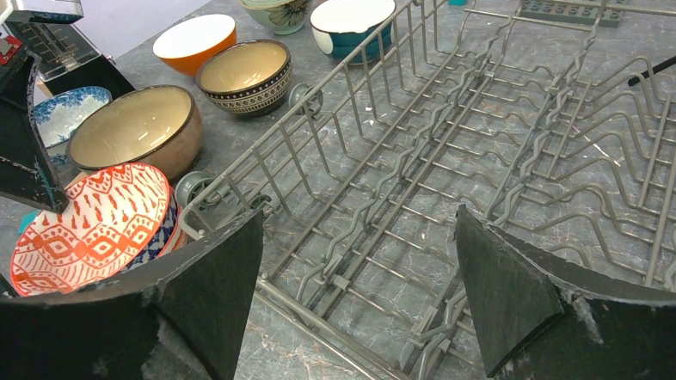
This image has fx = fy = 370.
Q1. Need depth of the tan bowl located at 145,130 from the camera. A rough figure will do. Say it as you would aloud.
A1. Forty-three centimetres

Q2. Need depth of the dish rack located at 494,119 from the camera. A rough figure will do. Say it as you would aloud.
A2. Thirty-nine centimetres

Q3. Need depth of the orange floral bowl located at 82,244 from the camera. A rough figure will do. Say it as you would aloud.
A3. Thirty centimetres

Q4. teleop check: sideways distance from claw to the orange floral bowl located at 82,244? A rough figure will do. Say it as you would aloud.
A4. Twenty-three centimetres left

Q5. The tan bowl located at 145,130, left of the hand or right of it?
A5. Left

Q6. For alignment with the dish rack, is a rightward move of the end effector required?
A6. Yes

